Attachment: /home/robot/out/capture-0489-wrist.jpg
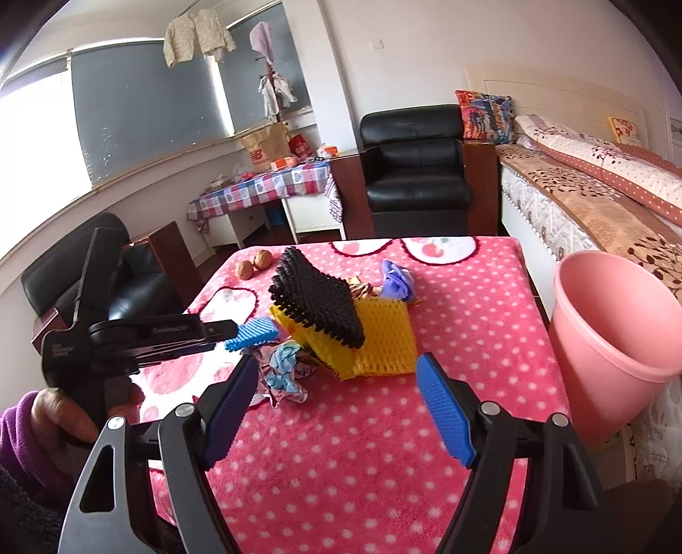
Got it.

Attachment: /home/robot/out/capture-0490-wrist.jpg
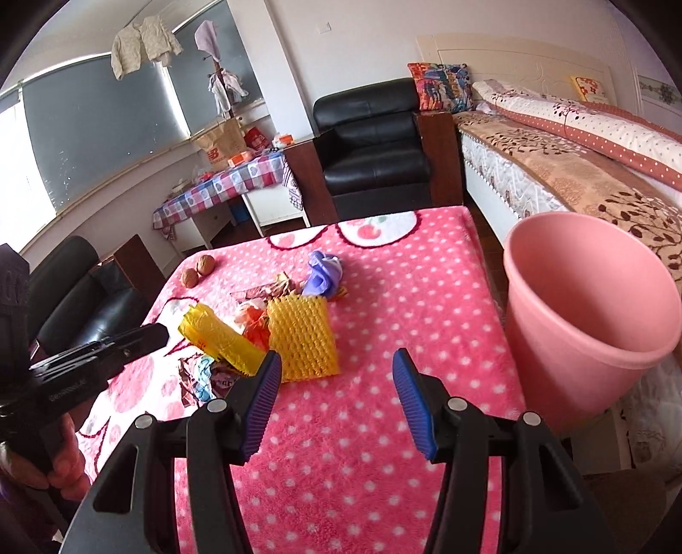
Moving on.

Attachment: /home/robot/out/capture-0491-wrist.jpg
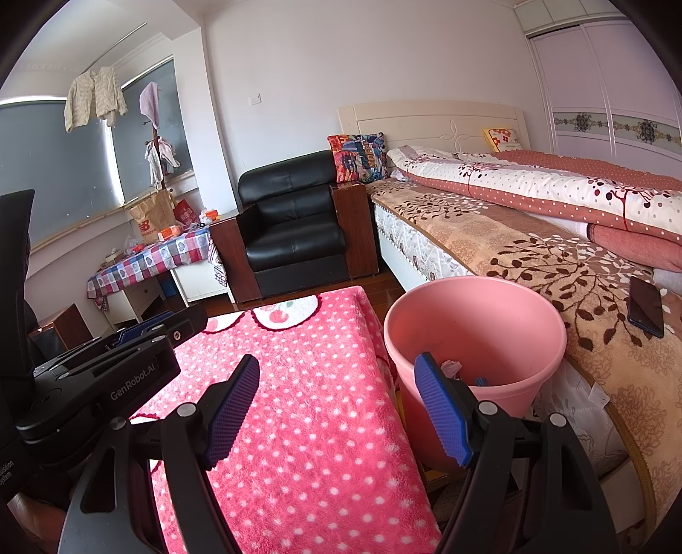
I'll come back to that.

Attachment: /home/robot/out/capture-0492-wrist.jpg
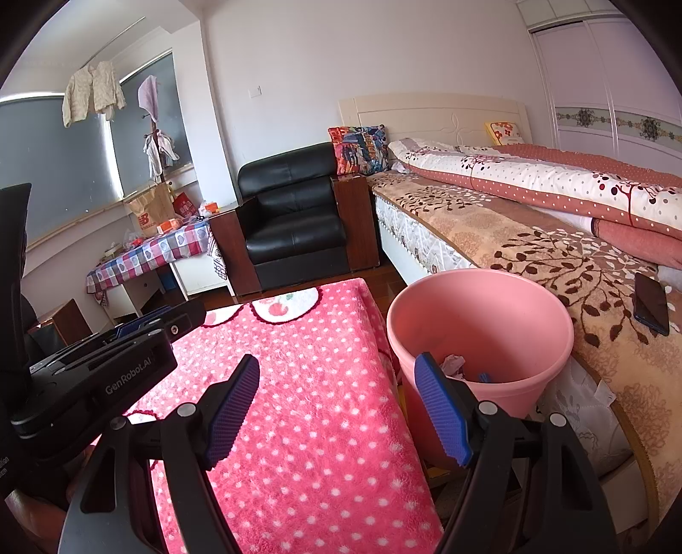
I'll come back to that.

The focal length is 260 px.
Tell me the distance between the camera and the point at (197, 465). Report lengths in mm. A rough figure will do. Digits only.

49

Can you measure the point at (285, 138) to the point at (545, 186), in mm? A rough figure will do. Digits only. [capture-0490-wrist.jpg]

1555

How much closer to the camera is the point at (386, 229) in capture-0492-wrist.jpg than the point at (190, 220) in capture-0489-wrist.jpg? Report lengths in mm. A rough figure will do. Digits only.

578

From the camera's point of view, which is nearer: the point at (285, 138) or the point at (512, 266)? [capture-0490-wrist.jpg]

point at (512, 266)

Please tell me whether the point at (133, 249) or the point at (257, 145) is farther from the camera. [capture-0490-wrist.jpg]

point at (257, 145)

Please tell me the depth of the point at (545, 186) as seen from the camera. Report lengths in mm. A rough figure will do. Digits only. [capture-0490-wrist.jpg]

406

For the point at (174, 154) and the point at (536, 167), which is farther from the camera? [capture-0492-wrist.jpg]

point at (174, 154)

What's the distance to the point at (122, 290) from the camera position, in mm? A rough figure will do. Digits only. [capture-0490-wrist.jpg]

964

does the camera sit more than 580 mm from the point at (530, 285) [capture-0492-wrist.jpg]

Nope

